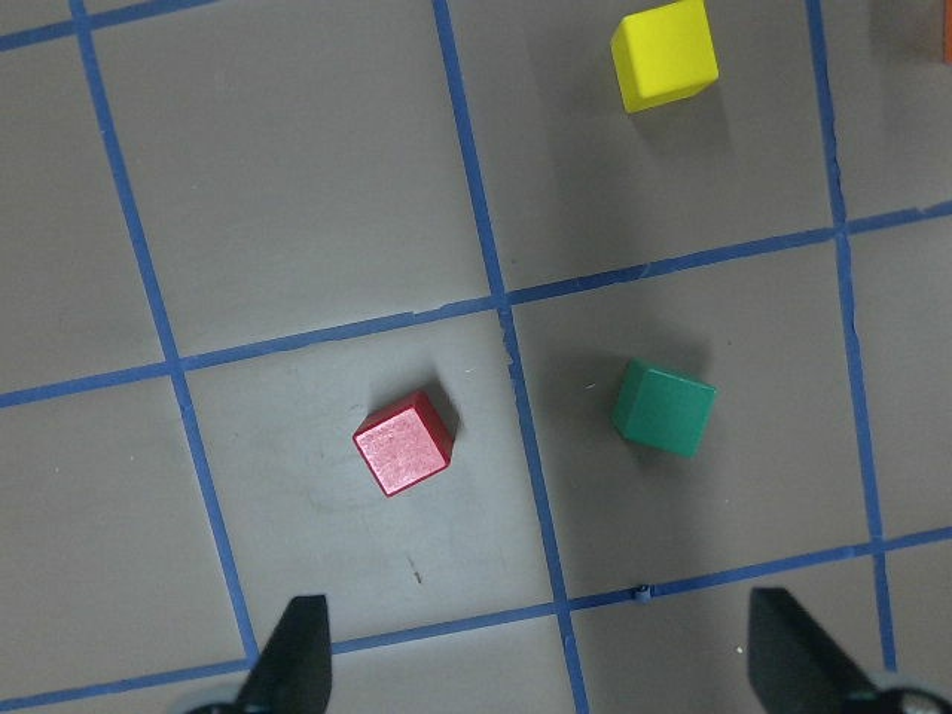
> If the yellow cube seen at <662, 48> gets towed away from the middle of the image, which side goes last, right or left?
left
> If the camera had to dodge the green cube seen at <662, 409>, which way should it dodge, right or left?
left
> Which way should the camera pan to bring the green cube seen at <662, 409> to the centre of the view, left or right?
right
